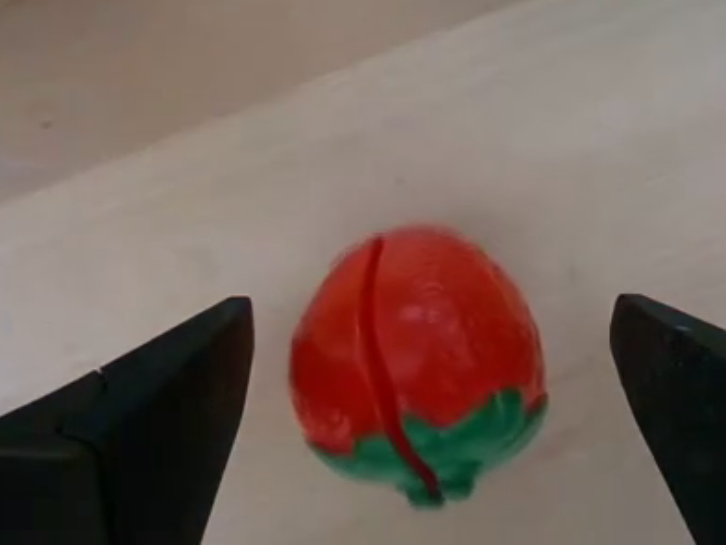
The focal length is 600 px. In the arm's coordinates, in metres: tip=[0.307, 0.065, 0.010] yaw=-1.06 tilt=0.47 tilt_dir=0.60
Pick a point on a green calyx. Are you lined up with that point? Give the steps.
Green calyx: pixel (462, 442)
Spot straight below the gripper: (419, 322)
Gap right in the picture: about 0.005 m
Gap up in the picture: about -0.017 m
Picture right, in the arm's axes = (cos(yaw), sin(yaw)) = (cos(-1.06), sin(-1.06)) = (0.489, -0.872)
Picture up, in the arm's axes = (-sin(yaw), cos(yaw)) = (0.872, 0.489)
Move = gap right * picture right + gap up * picture up = 0.005 * (0.489, -0.872) + (-0.017) * (0.872, 0.489) = (-0.012, -0.013) m
Goal = tip + move = (0.307, 0.065) + (-0.012, -0.013) = (0.295, 0.052) m
Length of the move = sqrt((-0.012)^2 + (-0.013)^2) = 0.018 m
Lined up (within 0.02 m)? 0.018 < 0.02, so yes
